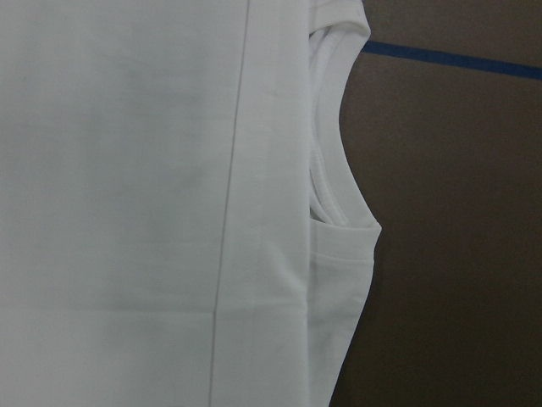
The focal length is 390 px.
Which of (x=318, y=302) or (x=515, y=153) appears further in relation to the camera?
(x=515, y=153)

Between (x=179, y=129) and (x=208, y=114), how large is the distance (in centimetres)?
2.2

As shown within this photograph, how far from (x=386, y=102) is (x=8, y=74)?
0.862ft

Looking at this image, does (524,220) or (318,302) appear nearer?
(318,302)

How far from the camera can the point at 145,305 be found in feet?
0.780

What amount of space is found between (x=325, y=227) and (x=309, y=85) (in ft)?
0.329

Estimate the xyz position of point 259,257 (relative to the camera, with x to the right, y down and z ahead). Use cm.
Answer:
(-0.8, 3.5, 24.7)

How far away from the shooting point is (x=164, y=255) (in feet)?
0.802

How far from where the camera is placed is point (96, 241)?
0.801 feet

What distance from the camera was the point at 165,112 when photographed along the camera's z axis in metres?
0.264

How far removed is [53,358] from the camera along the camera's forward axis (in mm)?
228

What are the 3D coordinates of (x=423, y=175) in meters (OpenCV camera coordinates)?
(0.105, -0.019, 0.270)

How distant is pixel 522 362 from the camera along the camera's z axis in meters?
0.248

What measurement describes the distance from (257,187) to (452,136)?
0.474 feet

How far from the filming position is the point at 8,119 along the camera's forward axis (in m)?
0.259

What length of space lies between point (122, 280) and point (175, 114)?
11.3cm

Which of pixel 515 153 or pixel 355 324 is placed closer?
pixel 355 324

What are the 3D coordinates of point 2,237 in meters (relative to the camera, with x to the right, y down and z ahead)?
(-0.167, 0.022, 0.242)

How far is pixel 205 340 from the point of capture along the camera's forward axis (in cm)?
23.6

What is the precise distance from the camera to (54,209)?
247 mm

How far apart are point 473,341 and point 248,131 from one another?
0.199 metres
